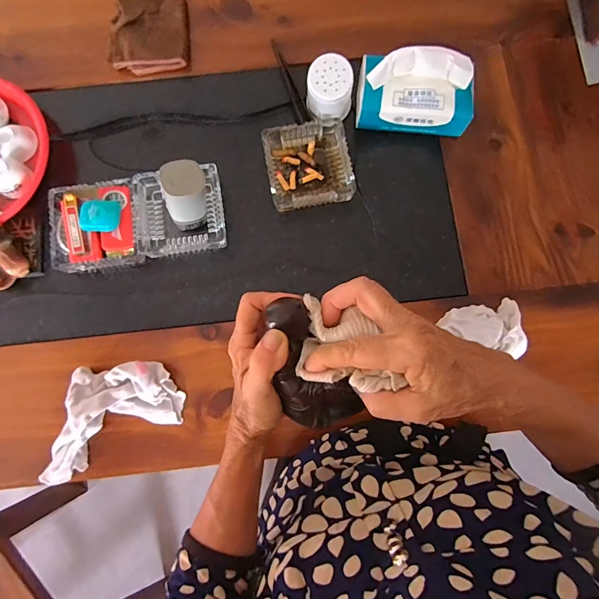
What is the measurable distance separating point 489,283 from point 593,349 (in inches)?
6.49

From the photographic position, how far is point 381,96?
0.53 meters

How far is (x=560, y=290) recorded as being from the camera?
0.54 meters

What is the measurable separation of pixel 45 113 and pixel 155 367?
0.45m

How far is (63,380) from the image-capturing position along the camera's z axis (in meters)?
0.53

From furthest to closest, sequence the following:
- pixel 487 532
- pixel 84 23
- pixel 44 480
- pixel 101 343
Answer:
pixel 84 23, pixel 101 343, pixel 44 480, pixel 487 532

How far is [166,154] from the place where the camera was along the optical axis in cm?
59.0

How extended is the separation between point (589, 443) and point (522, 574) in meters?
0.11

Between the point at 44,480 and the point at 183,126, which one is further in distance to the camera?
the point at 183,126

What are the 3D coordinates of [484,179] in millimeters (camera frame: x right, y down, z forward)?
(278, -180, 573)

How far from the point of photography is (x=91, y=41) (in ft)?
1.99

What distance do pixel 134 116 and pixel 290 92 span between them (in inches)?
9.91

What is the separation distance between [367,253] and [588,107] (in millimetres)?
422

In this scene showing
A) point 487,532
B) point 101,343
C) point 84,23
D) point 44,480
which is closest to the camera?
point 487,532

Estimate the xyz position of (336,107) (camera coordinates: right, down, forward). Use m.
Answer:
(0.054, -0.282, 0.561)

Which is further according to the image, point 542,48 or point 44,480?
point 542,48

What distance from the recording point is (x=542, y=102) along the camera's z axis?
587mm

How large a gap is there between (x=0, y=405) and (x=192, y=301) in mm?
291

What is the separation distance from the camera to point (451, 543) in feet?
0.78

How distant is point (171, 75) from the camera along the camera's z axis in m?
0.60

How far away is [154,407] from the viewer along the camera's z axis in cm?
50.8

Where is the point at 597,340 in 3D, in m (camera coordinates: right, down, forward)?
(0.412, 0.057, 0.528)

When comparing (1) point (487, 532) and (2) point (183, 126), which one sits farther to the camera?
(2) point (183, 126)
